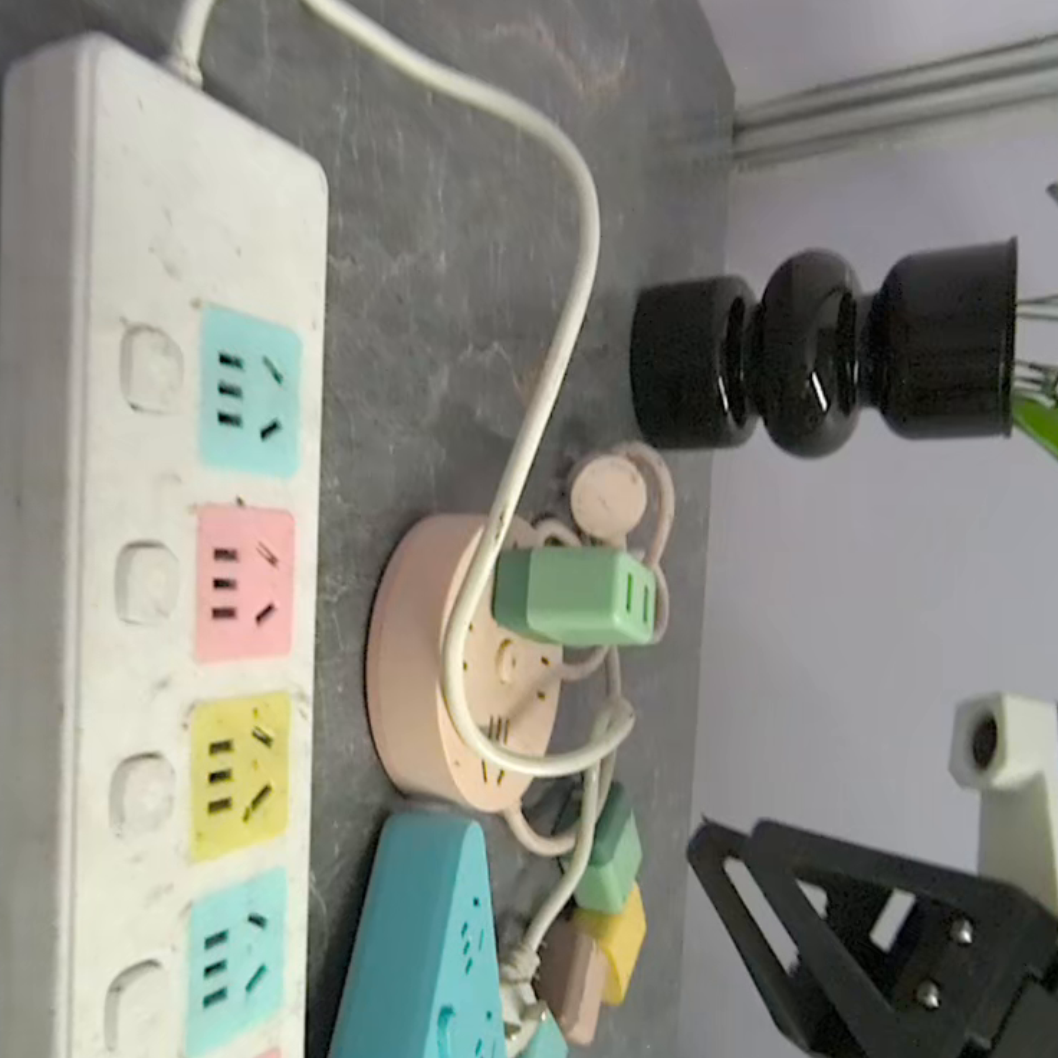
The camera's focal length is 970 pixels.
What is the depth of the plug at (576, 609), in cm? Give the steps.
Real size ≈ 3.3 cm
Edge pixels: (575, 651), (579, 547)
Size in pixels = sqrt((579 - 575)^2 + (651 - 547)^2) = 104 px
Distance = focal length * real size / size in pixels = 970 * 3.3 / 104 = 30.8 cm
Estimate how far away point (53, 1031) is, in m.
0.188
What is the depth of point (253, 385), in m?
0.226
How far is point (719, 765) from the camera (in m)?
0.732
